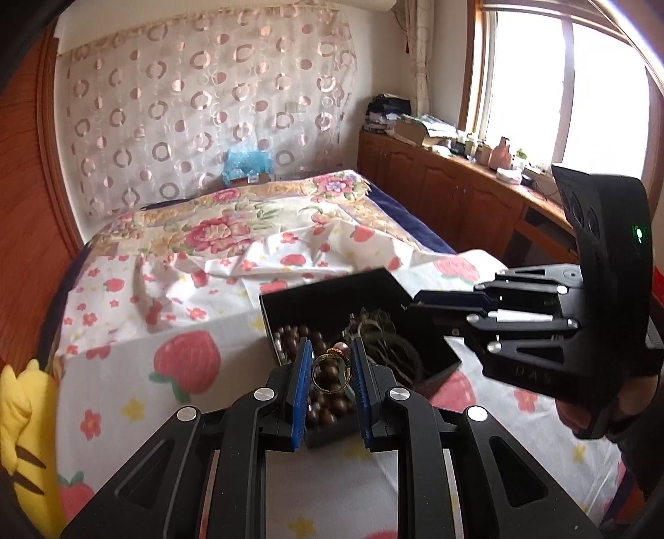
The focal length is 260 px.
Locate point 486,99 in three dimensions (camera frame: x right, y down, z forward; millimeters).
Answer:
(1162, -1374, 1279)

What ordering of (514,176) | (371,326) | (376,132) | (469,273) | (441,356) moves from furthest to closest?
(376,132) > (514,176) > (469,273) > (371,326) > (441,356)

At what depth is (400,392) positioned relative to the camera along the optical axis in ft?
0.25

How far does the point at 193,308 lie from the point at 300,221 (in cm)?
57.5

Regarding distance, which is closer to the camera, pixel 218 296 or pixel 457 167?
pixel 218 296

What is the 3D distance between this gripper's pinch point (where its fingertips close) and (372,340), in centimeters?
10.2

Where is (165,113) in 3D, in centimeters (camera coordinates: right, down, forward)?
(-113.7, -115.4, 118.3)

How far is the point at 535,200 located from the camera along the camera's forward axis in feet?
2.98

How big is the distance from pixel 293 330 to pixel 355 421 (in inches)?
4.27

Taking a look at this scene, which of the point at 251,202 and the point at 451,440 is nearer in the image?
the point at 451,440

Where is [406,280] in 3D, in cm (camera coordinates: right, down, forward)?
(10.0, -0.3, 33.0)

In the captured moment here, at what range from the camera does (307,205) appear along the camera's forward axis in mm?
1119

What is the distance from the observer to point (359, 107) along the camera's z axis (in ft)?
5.83

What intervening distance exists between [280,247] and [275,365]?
662mm

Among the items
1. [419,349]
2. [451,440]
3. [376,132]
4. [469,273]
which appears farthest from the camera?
[376,132]

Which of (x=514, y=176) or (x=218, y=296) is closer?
(x=218, y=296)

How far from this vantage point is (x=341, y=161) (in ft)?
6.71

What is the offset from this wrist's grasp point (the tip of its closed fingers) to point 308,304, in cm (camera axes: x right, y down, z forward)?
(-2.2, -1.4, 10.6)

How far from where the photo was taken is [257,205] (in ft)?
3.60

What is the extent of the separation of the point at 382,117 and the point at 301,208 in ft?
4.28

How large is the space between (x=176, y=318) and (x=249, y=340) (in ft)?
1.30

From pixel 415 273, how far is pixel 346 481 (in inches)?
10.70

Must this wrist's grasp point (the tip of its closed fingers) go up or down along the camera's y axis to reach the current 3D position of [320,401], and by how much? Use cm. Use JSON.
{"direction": "down", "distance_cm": 5.9}

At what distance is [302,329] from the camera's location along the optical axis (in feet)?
0.77

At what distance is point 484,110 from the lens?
134.8 cm

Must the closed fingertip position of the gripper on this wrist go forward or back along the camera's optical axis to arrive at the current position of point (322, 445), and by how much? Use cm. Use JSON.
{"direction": "forward", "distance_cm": 3.8}

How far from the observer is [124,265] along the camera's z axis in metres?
0.69
